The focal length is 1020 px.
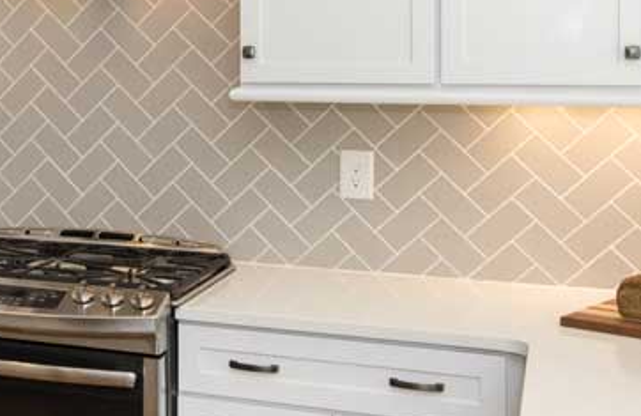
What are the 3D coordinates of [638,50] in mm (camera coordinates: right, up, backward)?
(650, 323, -2137)

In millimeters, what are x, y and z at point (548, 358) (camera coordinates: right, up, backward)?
(415, -276, -1892)

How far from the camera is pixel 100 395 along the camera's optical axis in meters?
2.22

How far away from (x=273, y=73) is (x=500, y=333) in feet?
2.59

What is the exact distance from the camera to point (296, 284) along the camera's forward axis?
2543 mm

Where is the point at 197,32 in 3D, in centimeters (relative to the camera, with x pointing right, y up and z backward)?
(-34, 48, -277)

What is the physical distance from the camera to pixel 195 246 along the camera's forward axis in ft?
9.11

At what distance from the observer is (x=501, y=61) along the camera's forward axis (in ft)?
7.29

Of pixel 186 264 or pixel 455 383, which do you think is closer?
pixel 455 383

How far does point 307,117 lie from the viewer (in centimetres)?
271

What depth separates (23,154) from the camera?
2944mm

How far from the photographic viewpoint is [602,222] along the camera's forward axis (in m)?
2.52

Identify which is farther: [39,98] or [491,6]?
[39,98]

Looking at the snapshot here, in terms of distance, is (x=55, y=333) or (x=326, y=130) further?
(x=326, y=130)

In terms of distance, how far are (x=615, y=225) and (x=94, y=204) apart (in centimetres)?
141

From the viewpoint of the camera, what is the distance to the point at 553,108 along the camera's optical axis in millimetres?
2531

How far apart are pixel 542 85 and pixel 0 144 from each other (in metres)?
1.61

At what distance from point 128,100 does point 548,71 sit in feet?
3.98

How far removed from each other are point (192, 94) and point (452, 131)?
719 mm

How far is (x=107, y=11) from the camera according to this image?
9.34 feet

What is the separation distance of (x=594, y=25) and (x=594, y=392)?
0.85 metres
